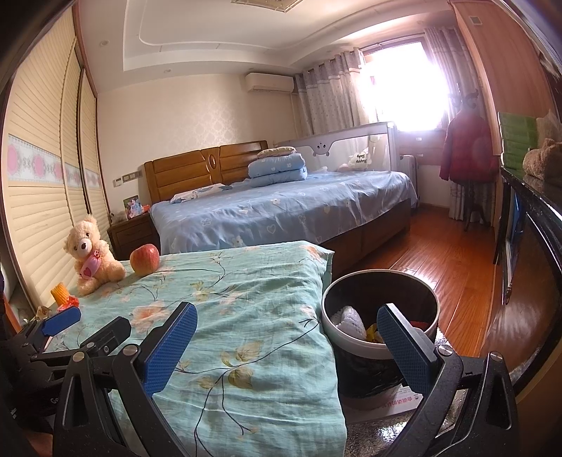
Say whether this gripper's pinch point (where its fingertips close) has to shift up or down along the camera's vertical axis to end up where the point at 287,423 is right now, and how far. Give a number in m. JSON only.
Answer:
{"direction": "down", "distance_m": 0.126}

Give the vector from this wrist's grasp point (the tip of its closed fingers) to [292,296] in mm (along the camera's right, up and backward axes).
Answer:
(9, -50, -204)

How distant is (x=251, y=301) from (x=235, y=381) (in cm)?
15.8

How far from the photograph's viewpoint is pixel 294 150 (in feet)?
6.323

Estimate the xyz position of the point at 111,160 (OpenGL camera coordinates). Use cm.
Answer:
(-210.5, 97.4, -184.3)

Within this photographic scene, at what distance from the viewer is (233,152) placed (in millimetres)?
2751

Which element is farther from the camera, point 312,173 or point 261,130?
point 261,130

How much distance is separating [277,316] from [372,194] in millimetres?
1118

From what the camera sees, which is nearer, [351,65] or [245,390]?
[245,390]

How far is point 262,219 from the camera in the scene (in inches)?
32.10

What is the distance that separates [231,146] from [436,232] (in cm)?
267.5

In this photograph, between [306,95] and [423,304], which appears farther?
[306,95]

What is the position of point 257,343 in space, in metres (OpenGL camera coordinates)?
(-0.036, -0.130, -0.253)

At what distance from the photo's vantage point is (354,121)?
8.146 feet

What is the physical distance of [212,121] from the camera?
251.8 centimetres

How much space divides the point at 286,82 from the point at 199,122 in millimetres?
1601

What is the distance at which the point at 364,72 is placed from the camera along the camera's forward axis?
205.3cm

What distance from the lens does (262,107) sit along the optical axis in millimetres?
2898

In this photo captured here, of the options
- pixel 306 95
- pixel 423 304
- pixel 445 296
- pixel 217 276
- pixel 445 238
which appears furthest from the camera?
pixel 306 95

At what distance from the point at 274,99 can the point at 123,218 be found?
2.826 m

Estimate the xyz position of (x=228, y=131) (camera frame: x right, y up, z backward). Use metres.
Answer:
(-0.802, 1.538, -2.683)

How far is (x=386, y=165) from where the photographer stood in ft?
5.691

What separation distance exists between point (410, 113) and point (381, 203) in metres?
1.698

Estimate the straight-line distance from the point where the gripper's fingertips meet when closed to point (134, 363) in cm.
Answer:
9.3

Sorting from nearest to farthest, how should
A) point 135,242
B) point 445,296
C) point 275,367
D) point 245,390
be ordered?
point 245,390 < point 275,367 < point 445,296 < point 135,242

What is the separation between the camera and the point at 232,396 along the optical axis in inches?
6.91

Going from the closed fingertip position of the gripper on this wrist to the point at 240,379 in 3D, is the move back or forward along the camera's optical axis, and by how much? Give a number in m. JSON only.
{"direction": "forward", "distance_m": 0.068}
